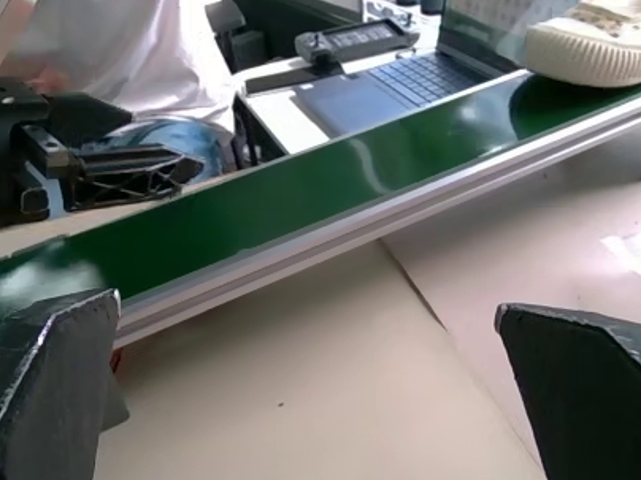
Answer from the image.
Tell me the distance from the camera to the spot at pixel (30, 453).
6.1 cm.
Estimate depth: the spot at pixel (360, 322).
36.6 cm.
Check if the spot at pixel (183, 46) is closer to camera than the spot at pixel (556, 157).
No.
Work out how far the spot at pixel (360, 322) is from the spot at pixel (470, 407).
8.1 cm.
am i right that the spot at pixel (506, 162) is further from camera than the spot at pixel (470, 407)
Yes.
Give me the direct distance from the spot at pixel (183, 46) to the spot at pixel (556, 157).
68.2 cm.
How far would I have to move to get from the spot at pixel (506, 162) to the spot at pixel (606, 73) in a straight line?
8.8 cm.
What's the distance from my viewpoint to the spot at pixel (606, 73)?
40.5 cm.
